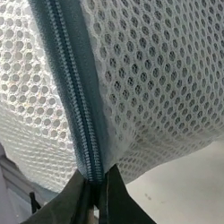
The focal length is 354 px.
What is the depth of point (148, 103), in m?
0.121
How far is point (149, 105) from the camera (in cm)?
12.2
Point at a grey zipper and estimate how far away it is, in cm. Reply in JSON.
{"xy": [55, 30], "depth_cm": 10.1}
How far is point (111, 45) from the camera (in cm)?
10.7
